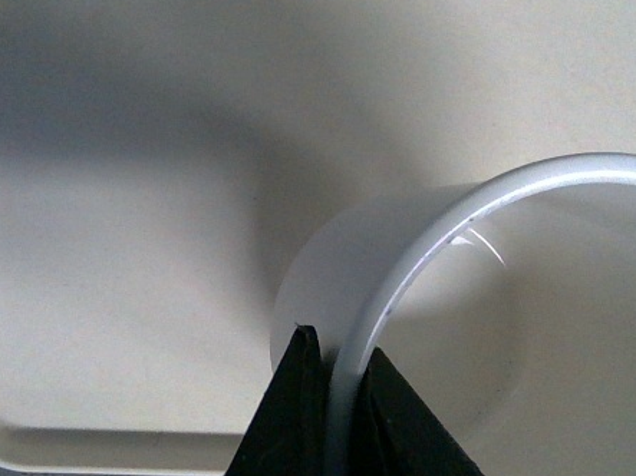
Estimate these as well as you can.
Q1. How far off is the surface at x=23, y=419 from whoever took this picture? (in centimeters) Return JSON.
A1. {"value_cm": 18}

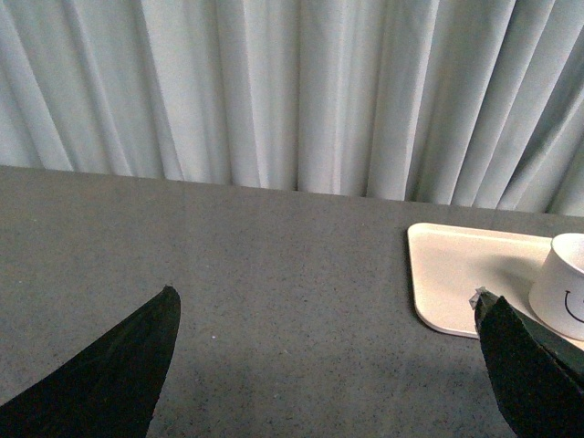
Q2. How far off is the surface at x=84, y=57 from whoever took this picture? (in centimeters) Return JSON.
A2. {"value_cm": 60}

